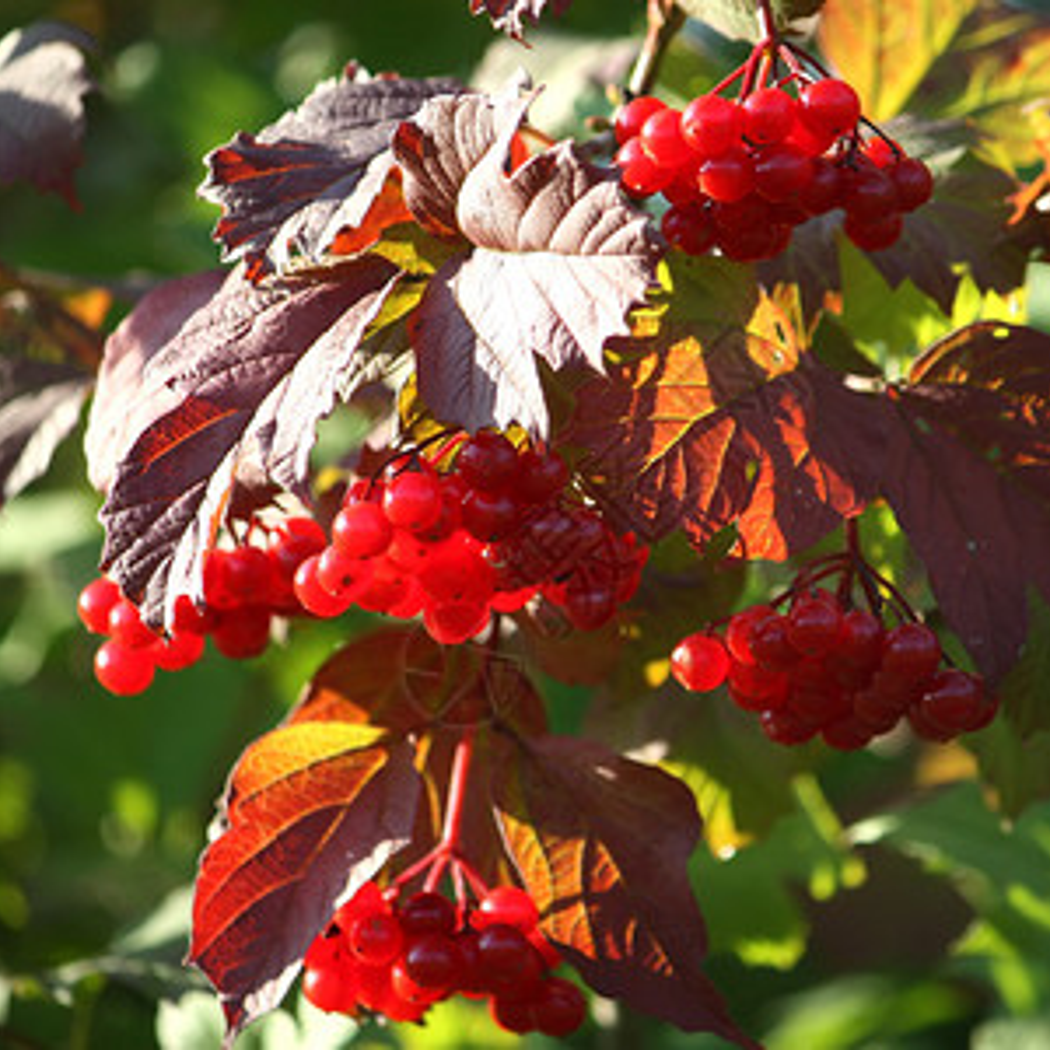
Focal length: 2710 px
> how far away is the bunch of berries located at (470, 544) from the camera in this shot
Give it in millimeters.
423 mm
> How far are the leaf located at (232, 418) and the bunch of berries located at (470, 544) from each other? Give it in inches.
1.6 in
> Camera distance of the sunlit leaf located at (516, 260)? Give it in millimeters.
408 mm
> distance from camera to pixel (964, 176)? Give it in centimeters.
48.0 cm
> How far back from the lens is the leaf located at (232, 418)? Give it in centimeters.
41.7 cm
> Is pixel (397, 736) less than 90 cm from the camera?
Yes
